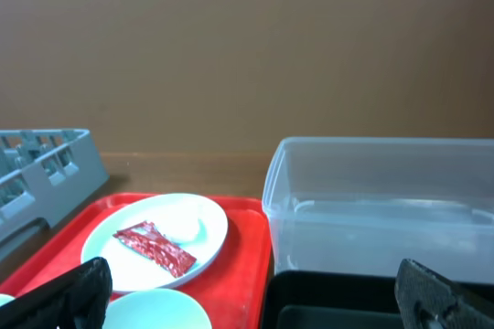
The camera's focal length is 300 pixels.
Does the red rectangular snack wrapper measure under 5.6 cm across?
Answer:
yes
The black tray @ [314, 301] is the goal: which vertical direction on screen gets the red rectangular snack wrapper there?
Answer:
down
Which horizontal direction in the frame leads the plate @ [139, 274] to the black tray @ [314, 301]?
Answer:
right
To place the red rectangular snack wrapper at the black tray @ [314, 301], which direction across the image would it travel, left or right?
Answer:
right
